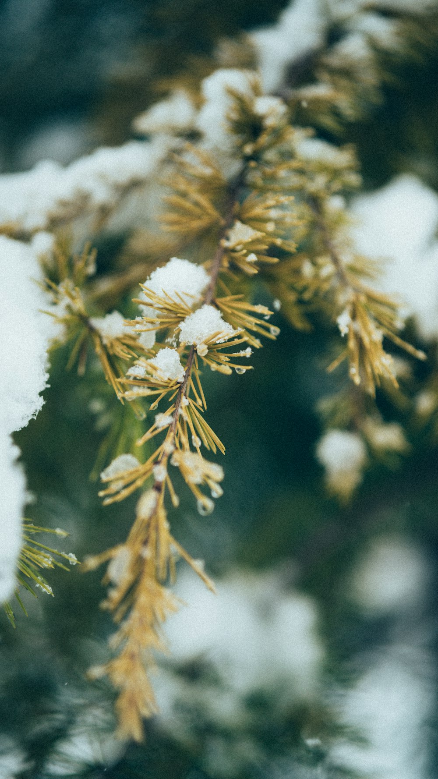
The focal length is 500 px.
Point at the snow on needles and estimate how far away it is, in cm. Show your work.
Pixel: (220, 115)
Edges: (225, 68), (225, 177)
Size in the image = 177 - 68 = 109 px
Real size ≈ 4.4 cm
Distance = focal length × real size / size in the image = 500 × 4.4 / 109 = 20.2 cm
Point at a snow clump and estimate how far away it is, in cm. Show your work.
Pixel: (342, 460)
Edges: (338, 430), (346, 497)
Size in the image = √((346 - 338)² + (497 - 430)²) = 67 px
Real size ≈ 3.1 cm
Distance = focal length × real size / size in the image = 500 × 3.1 / 67 = 23.1 cm
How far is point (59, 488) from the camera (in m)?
0.273
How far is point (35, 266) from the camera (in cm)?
17.7
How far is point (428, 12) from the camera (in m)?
0.228
